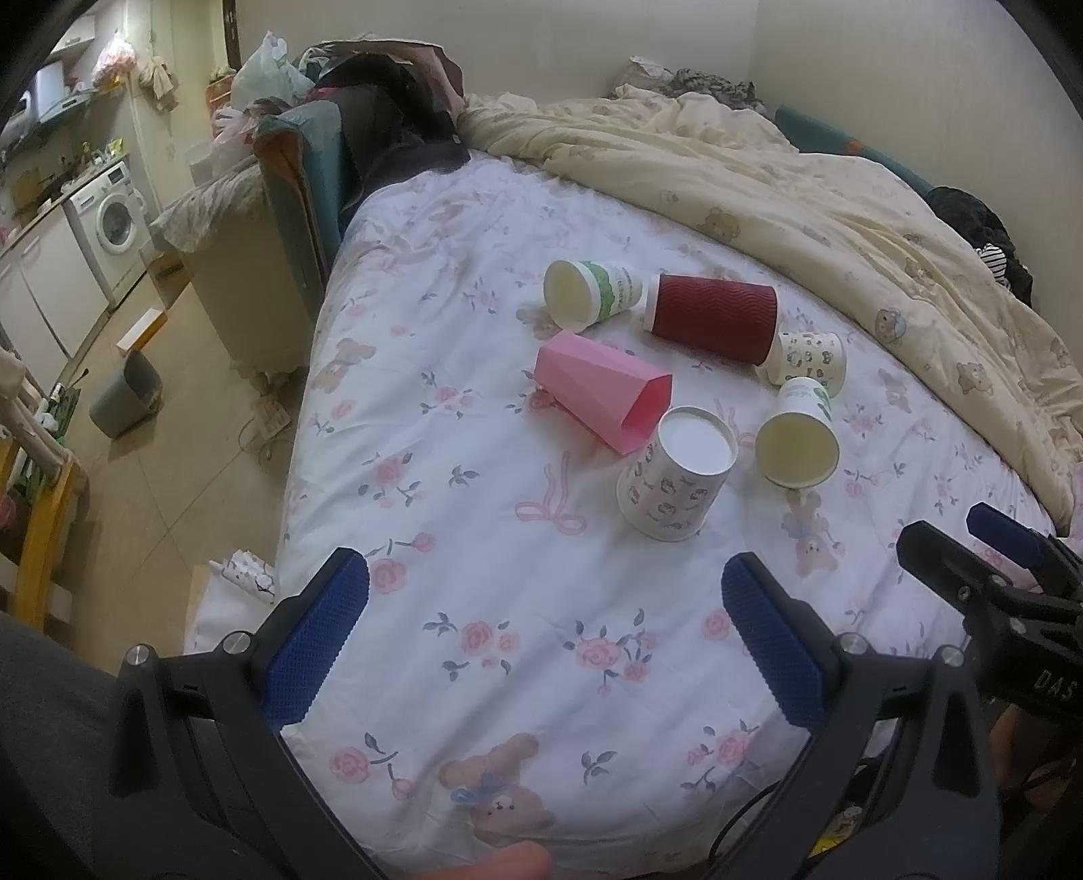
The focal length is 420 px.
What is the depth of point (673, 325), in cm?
37.7
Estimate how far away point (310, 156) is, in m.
0.367
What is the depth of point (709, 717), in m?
0.184
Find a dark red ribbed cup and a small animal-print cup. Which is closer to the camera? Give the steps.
Dark red ribbed cup: at (727, 319), depth ≈ 35.3 cm
Small animal-print cup: at (667, 490), depth ≈ 24.2 cm
Depths: 24.2 < 35.3
Answer: small animal-print cup
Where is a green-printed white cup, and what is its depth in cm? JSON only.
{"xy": [584, 294], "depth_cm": 36.5}
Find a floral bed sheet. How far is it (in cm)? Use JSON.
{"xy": [547, 673], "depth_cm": 20.3}
